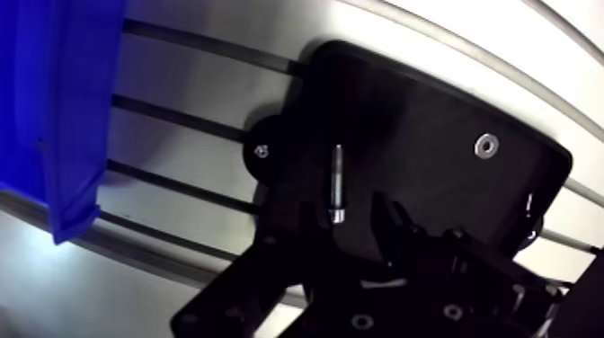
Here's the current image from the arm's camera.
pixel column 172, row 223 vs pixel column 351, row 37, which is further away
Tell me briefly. My answer is pixel column 172, row 223.
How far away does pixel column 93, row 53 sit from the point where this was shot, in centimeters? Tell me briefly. Close to 15.5 cm.
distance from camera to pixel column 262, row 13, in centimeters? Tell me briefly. 17.4 cm, roughly.
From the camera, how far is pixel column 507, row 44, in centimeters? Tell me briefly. The depth is 17.1 cm.
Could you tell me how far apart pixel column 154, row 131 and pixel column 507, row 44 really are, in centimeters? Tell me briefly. About 23.2 cm, straight-line.
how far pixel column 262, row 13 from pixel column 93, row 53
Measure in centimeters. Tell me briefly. Roughly 9.5 cm.
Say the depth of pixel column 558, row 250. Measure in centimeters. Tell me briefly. I'd say 24.8 cm.
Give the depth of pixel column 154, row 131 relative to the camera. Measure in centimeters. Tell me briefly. Somewhere near 21.1 cm.
